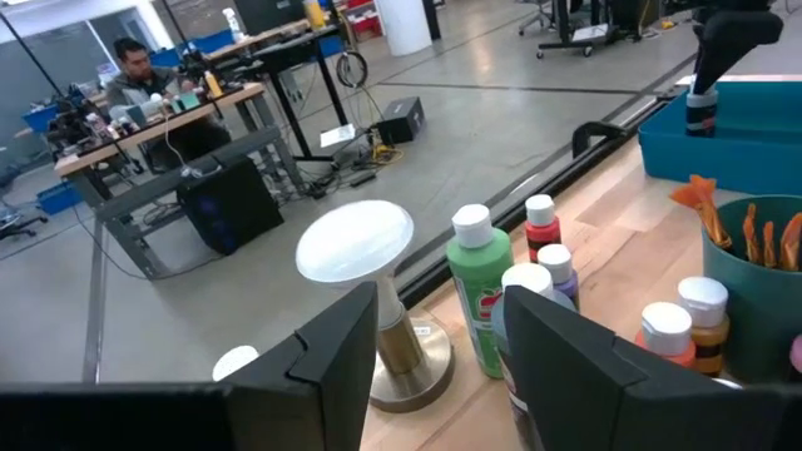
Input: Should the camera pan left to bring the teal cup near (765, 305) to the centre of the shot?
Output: No
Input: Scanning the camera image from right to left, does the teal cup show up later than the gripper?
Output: No
